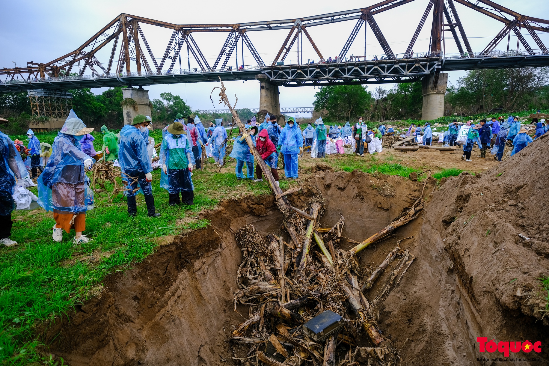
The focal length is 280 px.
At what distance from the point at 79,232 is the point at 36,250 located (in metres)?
0.56

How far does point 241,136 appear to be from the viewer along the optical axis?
8.24m

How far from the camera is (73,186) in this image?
165 inches

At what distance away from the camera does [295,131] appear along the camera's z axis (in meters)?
8.88

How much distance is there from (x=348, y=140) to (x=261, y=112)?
47.8ft

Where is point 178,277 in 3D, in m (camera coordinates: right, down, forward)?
(-1.45, 1.43, 4.26)

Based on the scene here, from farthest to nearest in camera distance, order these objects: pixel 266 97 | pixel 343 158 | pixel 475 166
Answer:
pixel 266 97
pixel 343 158
pixel 475 166

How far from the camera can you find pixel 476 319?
3201 mm

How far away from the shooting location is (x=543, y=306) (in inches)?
94.3

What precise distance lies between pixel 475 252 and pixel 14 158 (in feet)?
22.2

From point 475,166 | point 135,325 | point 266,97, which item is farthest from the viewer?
point 266,97

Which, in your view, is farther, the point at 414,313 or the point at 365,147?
the point at 365,147

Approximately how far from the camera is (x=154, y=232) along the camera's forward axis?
4.54 metres

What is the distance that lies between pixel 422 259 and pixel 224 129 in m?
8.45

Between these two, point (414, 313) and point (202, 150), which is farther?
point (202, 150)

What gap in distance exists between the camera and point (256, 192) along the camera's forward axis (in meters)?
7.36

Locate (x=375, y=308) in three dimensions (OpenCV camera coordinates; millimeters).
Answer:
(1826, 2269, 5086)

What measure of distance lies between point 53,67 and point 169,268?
177 feet

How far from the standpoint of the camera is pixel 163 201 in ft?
21.0

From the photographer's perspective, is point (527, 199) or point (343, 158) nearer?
point (527, 199)

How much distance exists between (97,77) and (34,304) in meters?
43.5

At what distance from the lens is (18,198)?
574 centimetres

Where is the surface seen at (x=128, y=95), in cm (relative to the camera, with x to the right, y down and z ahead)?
(-1865, -1114, 3612)
